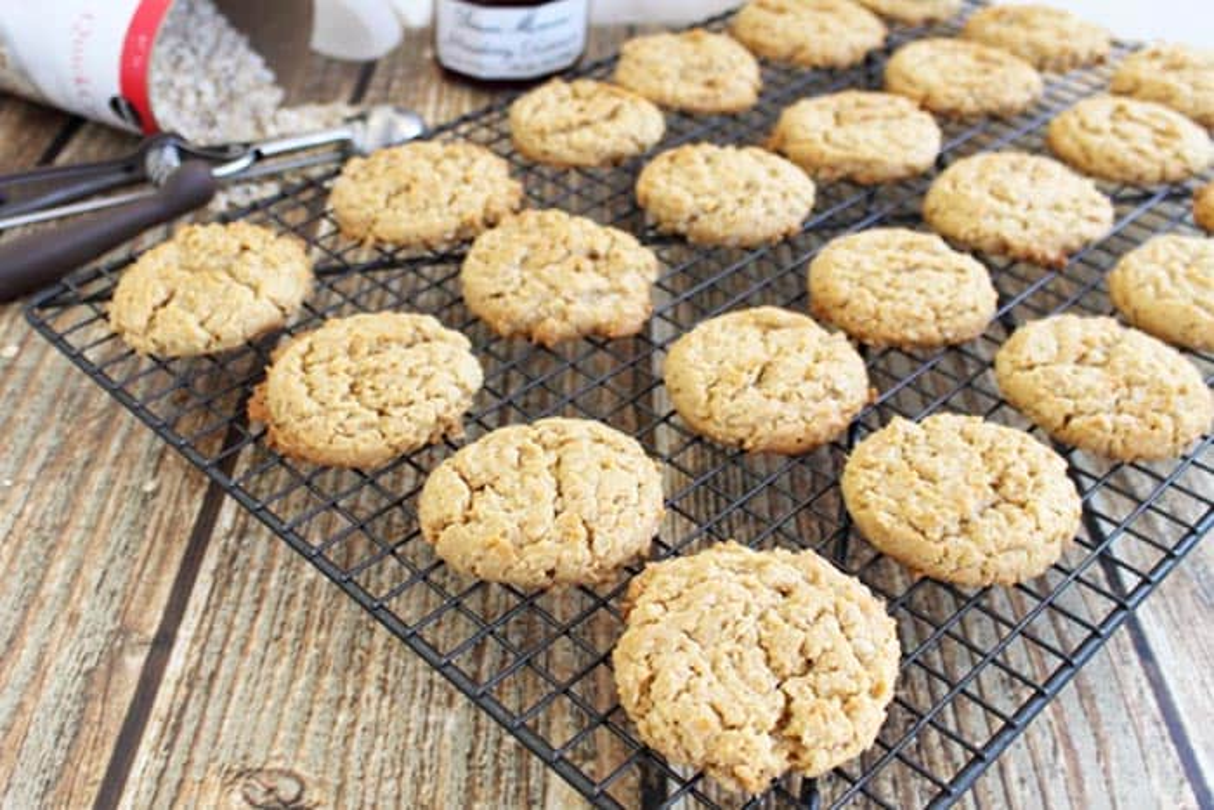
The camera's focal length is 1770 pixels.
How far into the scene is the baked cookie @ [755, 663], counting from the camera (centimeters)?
Approximately 38.0 cm
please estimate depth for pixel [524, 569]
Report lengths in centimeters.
Approximately 40.8 cm
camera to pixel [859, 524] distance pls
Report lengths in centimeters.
Approximately 42.9 cm
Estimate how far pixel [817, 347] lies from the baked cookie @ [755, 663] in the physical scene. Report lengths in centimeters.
Approximately 11.8 cm
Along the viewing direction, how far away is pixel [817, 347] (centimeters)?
Approximately 47.2 cm
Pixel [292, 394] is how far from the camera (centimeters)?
Approximately 45.1 cm
